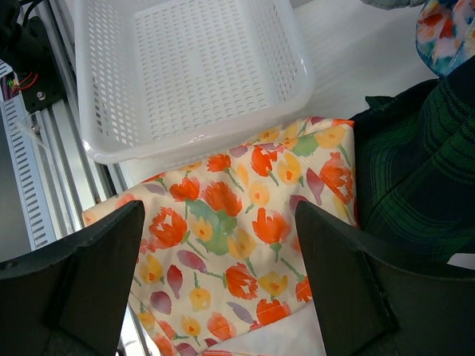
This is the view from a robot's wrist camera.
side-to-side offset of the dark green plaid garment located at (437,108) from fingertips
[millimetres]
right: 121 mm

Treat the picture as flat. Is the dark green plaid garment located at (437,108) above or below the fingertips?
above

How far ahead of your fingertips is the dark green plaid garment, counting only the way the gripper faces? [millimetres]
approximately 54 mm

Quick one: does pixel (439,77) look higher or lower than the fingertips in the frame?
higher

